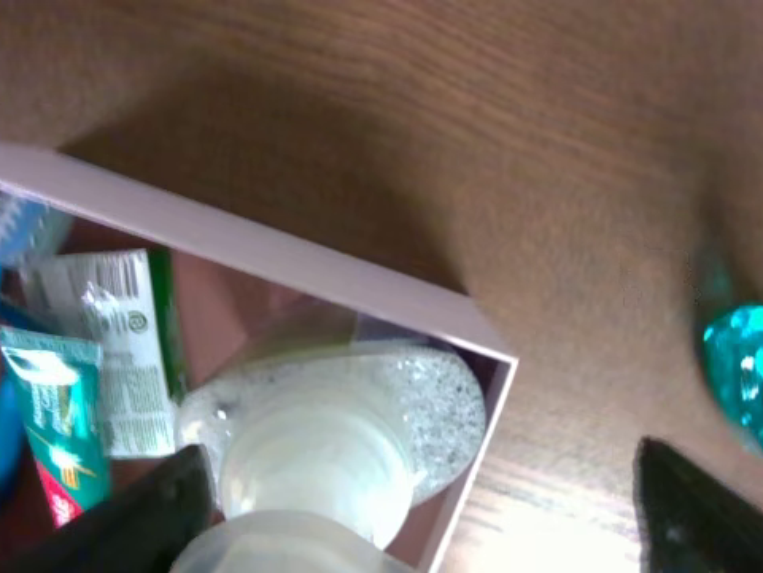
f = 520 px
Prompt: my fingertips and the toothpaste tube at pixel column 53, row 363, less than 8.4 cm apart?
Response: no

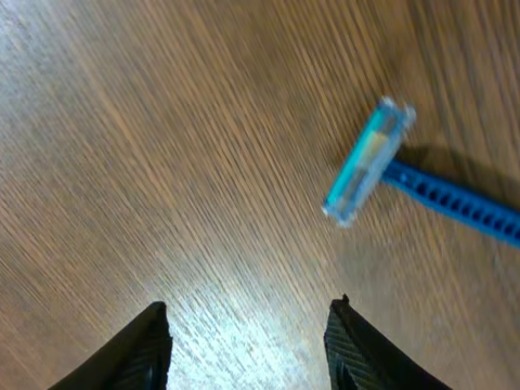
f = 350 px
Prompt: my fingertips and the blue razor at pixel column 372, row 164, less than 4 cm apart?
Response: no

